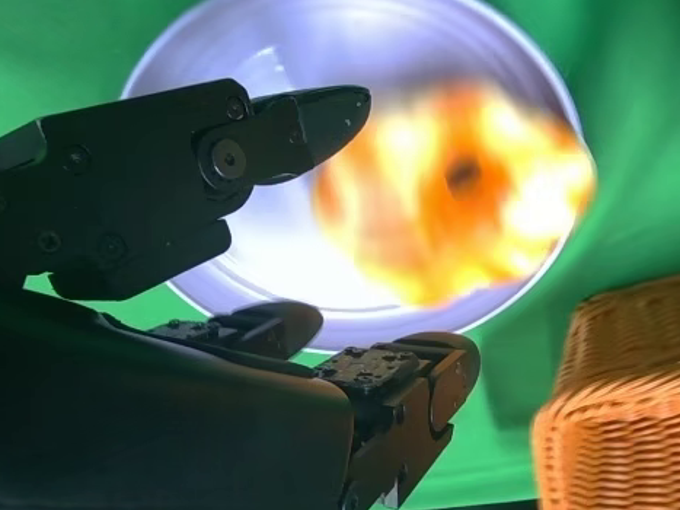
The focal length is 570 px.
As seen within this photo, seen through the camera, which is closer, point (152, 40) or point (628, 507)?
point (152, 40)

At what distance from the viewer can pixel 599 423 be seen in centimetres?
36.7

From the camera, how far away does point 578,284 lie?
0.298 meters

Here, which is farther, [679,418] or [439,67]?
[679,418]

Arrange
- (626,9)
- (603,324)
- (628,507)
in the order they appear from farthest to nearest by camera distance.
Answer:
1. (628,507)
2. (603,324)
3. (626,9)

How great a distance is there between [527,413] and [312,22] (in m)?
0.290

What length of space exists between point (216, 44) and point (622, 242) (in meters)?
0.212

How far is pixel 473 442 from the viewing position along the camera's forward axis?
401mm

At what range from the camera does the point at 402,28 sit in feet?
0.686

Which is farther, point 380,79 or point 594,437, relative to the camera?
point 594,437

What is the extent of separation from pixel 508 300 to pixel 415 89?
11.6cm

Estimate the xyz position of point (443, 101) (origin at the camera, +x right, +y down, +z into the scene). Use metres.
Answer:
(0.039, -0.058, 0.215)

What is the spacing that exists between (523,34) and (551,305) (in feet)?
0.517

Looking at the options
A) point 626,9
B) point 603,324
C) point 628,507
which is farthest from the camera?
point 628,507

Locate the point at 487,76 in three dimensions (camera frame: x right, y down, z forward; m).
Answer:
(0.056, -0.068, 0.216)

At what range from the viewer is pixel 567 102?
21.3 centimetres

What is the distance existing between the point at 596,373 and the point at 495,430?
164 millimetres

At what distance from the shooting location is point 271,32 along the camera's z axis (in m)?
0.211

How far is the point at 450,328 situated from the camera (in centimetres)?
29.9

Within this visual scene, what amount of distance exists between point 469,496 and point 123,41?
0.407 m

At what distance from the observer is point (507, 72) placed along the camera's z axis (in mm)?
214

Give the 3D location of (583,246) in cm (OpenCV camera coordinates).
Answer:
(12.2, -0.4, 28.0)

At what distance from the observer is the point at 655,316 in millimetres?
270
